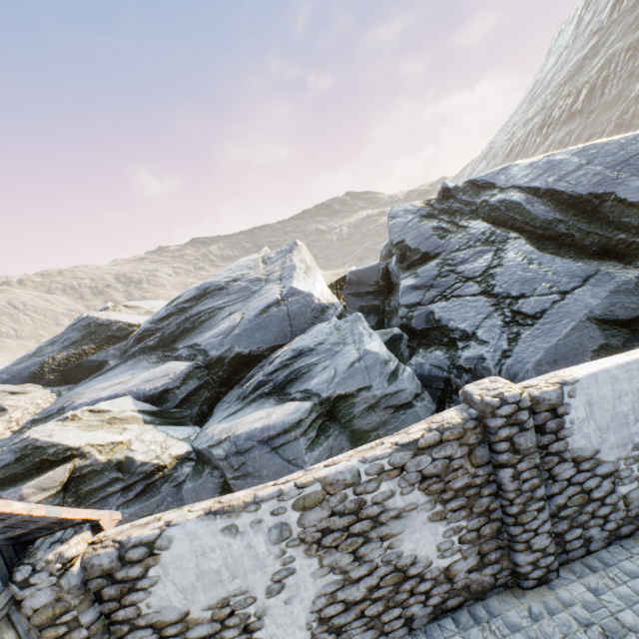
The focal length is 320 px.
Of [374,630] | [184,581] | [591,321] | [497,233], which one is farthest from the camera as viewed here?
[497,233]

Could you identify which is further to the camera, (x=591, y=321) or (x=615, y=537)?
(x=591, y=321)

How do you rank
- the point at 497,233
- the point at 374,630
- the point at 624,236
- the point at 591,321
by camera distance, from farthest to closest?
the point at 497,233, the point at 624,236, the point at 591,321, the point at 374,630

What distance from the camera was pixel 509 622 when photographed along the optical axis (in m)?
4.64

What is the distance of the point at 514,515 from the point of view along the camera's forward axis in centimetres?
470

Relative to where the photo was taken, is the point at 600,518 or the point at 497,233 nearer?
the point at 600,518

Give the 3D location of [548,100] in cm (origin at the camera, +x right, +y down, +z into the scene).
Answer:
(5334, -5102, 7438)

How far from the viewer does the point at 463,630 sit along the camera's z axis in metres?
4.70

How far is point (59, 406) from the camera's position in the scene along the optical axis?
13.0 m

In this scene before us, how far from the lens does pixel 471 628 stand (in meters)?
4.70

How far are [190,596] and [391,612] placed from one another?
293 cm

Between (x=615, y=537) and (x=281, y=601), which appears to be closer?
(x=281, y=601)

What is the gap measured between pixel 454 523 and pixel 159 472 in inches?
317

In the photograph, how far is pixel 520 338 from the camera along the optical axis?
7758 mm

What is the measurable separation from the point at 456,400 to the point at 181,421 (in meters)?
9.32

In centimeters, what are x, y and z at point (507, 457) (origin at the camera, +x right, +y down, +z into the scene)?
(267, 196, 454)

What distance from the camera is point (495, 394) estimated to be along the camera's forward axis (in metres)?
4.50

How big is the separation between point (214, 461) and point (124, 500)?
2.85 meters

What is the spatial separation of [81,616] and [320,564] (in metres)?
3.01

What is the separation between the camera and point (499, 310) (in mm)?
8672

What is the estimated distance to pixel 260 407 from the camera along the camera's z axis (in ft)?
31.2

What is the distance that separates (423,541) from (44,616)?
491 cm

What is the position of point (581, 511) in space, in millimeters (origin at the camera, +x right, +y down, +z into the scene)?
(4137, 3034, 5043)
